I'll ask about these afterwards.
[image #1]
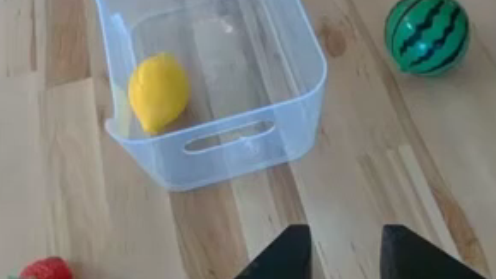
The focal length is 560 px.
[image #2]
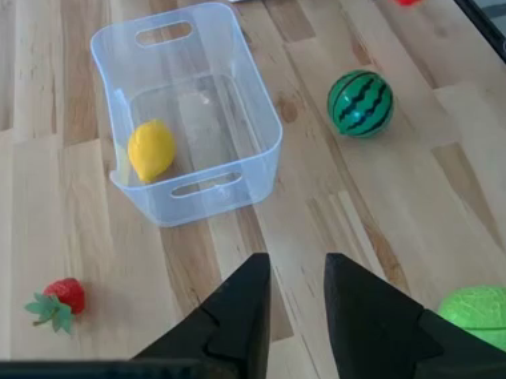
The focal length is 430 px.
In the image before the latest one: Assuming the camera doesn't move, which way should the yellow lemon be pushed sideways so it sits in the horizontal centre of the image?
right
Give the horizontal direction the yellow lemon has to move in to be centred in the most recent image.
right
